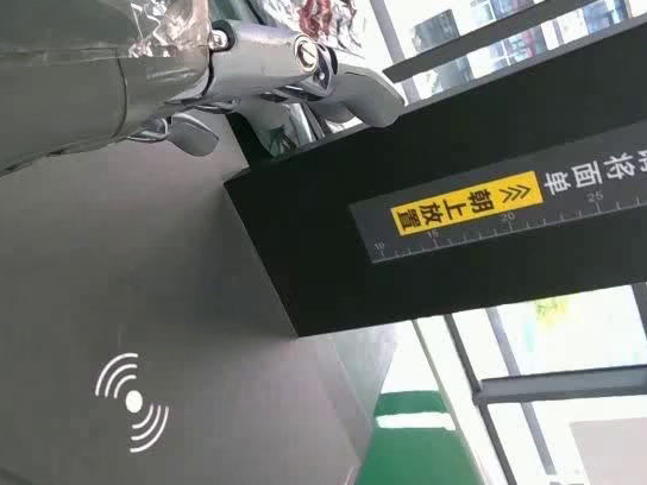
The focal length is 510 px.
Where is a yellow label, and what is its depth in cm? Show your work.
Position in the image: (509, 193)
Endpoints: (395, 222), (539, 186)
Size in pixels = sqrt((539 - 395)^2 + (222 - 186)^2) = 148 px
True size ≈ 9.6 cm
Depth = focal length * true size / size in pixels = 510 * 9.6 / 148 = 33.1 cm
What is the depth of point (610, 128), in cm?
29.0
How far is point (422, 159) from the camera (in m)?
0.343
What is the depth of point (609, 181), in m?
0.301
